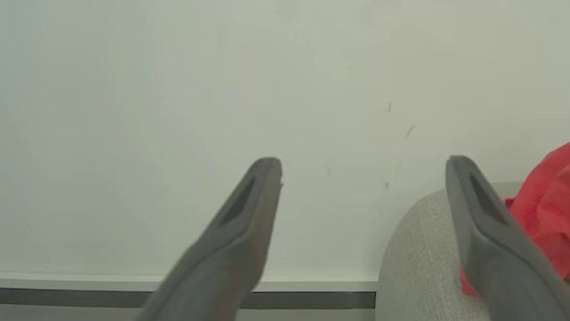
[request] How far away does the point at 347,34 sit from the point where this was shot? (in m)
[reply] 0.547
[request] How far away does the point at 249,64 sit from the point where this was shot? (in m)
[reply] 0.589
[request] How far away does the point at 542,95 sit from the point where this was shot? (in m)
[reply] 0.529
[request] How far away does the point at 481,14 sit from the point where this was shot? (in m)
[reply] 0.503
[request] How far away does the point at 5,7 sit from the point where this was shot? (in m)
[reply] 0.617
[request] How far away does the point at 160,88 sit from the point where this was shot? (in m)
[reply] 0.625
